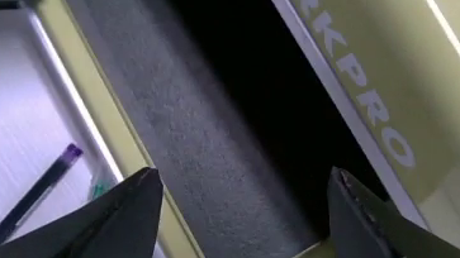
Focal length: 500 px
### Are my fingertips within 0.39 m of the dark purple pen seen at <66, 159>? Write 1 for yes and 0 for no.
1

